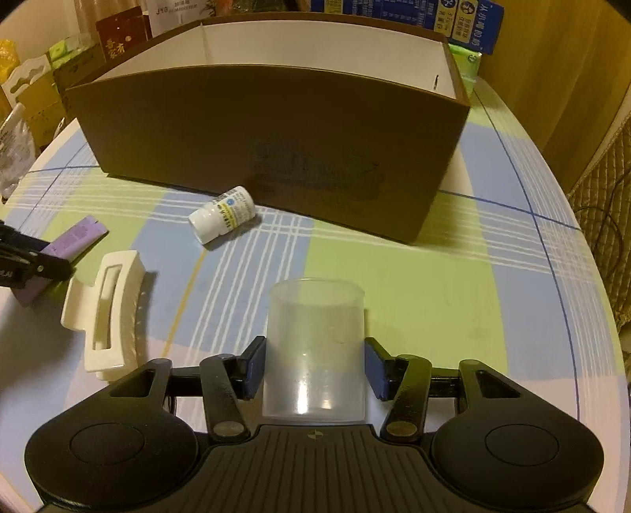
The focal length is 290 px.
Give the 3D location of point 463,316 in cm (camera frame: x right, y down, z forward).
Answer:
(10.3, 3.1, 18.1)

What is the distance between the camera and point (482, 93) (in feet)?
1.342

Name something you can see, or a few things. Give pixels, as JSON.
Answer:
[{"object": "clear cup", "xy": [314, 347]}]

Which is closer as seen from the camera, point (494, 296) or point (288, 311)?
point (288, 311)

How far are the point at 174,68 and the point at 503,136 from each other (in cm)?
40.8

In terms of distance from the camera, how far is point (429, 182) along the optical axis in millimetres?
161

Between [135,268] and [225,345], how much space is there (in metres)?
0.082

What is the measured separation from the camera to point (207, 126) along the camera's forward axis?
174 millimetres

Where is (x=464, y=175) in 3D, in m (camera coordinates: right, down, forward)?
(0.155, -0.099, 0.264)

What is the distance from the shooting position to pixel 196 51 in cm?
31.3

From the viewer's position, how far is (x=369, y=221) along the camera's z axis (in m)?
0.207

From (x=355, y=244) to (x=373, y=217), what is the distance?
24 mm

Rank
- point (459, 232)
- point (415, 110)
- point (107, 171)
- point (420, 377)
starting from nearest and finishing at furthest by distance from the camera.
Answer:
1. point (420, 377)
2. point (415, 110)
3. point (459, 232)
4. point (107, 171)

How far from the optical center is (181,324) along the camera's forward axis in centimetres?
17.4

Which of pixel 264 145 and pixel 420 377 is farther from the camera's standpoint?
pixel 264 145

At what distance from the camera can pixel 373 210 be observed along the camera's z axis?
19.7 centimetres

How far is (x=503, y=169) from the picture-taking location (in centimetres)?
27.7

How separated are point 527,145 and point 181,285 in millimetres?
470
